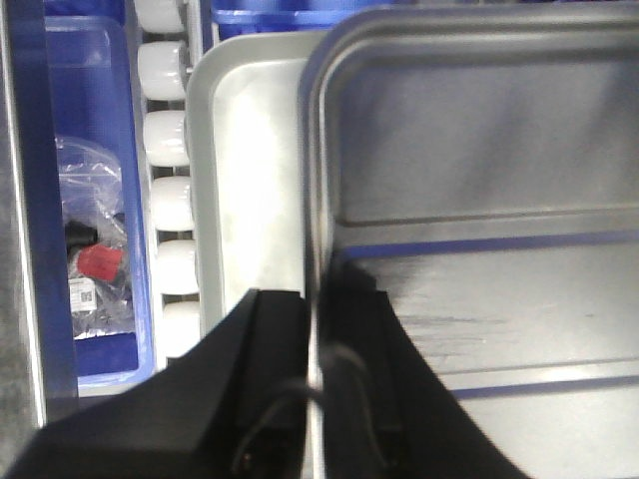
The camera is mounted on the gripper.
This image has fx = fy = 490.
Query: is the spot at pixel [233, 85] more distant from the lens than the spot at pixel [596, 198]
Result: yep
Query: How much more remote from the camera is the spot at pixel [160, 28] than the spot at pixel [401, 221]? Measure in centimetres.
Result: 17.6cm
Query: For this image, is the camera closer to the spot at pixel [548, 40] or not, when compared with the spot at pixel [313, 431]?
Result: yep
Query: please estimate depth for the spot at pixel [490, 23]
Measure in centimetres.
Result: 10.9cm
